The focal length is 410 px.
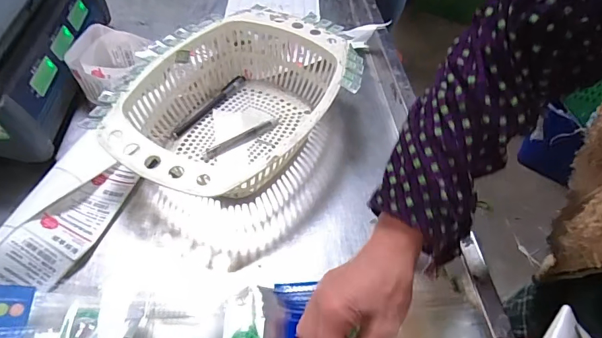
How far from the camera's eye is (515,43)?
308mm

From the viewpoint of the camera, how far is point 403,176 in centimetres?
34.5

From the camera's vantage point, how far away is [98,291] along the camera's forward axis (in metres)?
0.413

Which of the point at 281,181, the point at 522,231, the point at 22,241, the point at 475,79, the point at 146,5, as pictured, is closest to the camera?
the point at 475,79

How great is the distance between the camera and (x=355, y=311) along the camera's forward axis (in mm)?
321

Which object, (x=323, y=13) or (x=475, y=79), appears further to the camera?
(x=323, y=13)

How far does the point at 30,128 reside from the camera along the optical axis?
0.471 metres

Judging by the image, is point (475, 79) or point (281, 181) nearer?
point (475, 79)

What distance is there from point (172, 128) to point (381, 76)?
327mm

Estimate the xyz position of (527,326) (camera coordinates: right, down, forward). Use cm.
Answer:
(28.5, 19.9, 52.3)

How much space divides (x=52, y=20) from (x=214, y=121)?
0.824 feet

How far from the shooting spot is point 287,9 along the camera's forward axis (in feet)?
2.569

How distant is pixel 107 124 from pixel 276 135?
0.207 m

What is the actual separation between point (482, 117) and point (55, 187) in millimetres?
441

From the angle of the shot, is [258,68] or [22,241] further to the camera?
[258,68]

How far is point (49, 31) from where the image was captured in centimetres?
54.0

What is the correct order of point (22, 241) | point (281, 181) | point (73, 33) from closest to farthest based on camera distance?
point (22, 241) → point (281, 181) → point (73, 33)

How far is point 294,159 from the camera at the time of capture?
540 mm

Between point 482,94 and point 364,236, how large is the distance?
0.207 metres

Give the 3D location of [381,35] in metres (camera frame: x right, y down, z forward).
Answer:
(0.132, -0.221, 0.684)

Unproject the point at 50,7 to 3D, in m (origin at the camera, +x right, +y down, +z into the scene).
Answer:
(-0.333, -0.215, 0.551)

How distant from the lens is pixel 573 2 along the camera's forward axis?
277mm

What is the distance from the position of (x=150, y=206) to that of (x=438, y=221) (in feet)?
1.079
